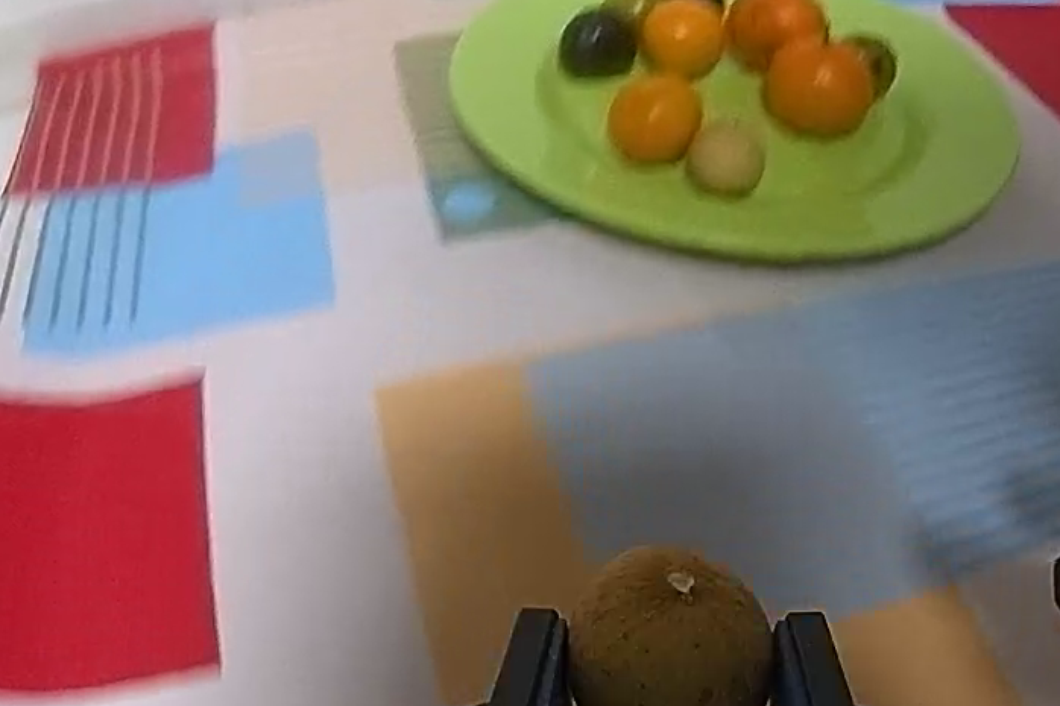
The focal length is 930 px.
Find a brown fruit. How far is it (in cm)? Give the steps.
Position in the image: (668, 674)
Edges: (570, 670), (772, 643)
Size in the image = sqrt((772 - 570)^2 + (670 - 643)^2) = 204 px
Physical size ≈ 2.5 cm
Depth = focal length * physical size / size in the image = 930 * 2.5 / 204 = 11.4 cm
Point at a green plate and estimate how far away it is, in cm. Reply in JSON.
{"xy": [924, 193], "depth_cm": 31.1}
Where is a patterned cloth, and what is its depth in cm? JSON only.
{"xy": [72, 527], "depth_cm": 20.6}
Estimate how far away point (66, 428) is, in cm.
22.6
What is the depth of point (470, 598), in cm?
21.2
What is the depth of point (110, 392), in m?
0.238
